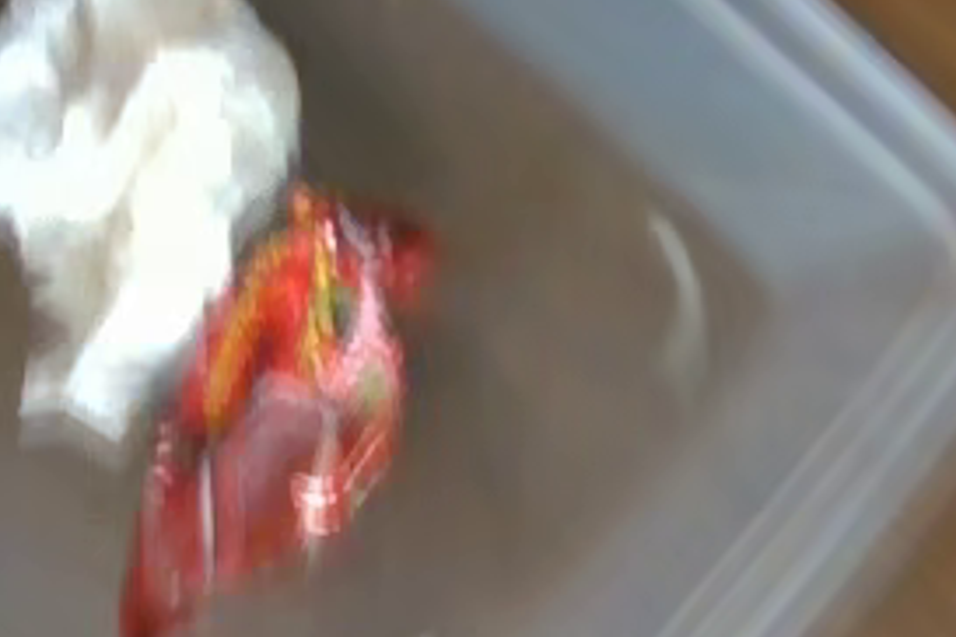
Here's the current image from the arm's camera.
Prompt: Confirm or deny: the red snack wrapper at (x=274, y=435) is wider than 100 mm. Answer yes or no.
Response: no

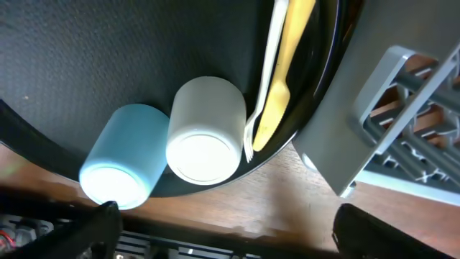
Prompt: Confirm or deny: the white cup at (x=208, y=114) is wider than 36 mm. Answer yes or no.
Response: yes

